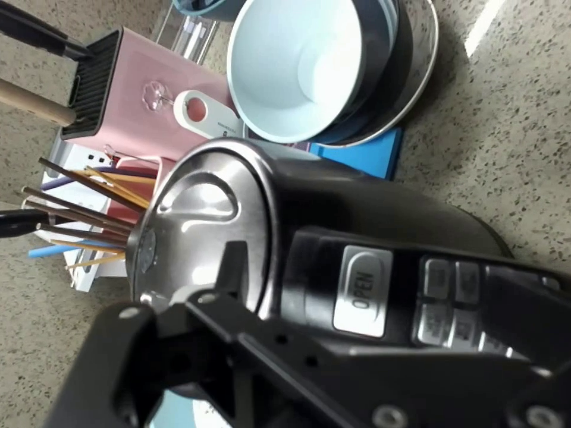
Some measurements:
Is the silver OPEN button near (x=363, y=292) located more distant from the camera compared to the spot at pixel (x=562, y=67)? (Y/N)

N

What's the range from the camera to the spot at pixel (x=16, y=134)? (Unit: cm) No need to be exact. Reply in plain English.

The estimated depth of the spot at pixel (x=16, y=134) from the camera is 72cm.

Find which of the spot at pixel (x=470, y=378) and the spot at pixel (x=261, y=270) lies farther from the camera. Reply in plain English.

Between the spot at pixel (x=470, y=378) and the spot at pixel (x=261, y=270), the more distant from the lens is the spot at pixel (x=261, y=270).

